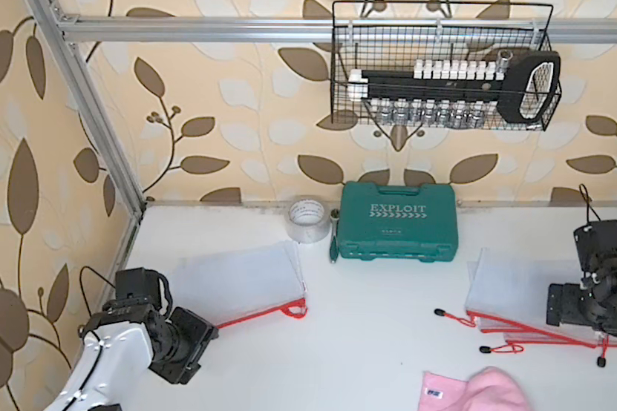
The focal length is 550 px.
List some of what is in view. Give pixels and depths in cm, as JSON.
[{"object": "green plastic tool case", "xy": [417, 222], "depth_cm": 114.9}, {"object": "clear tape roll", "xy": [308, 220], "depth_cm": 119.2}]
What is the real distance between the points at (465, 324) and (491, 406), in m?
0.20
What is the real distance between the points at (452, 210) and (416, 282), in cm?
19.5
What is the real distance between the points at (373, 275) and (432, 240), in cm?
13.9
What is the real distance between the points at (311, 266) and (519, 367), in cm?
44.8
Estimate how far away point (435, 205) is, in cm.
120.9
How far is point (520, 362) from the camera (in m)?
0.99
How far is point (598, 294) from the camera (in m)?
0.70
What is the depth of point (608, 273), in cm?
67.9
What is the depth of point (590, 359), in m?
0.98
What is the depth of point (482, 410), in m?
0.86
